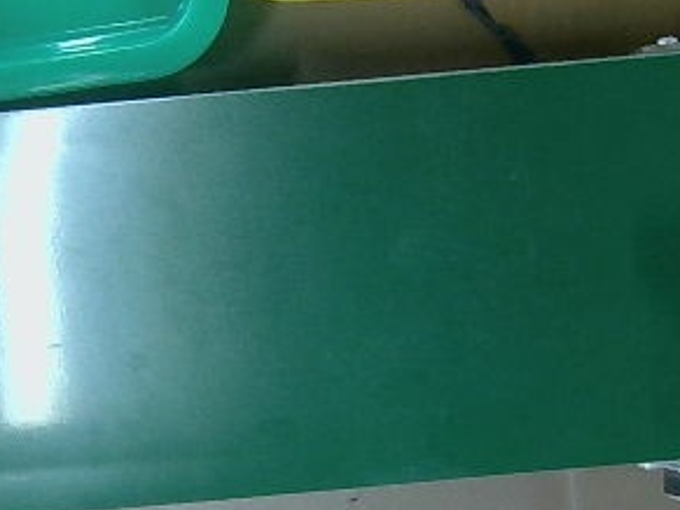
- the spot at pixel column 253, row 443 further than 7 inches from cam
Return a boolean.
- True
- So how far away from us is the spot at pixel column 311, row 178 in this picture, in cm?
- Roughly 39.3 centimetres
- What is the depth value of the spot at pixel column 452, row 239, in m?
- Roughly 0.390 metres
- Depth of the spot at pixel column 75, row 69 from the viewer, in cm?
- Roughly 44.1 centimetres
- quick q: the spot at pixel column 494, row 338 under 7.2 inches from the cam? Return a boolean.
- False
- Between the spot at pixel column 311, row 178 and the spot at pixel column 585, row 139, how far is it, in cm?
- Roughly 9.8 centimetres
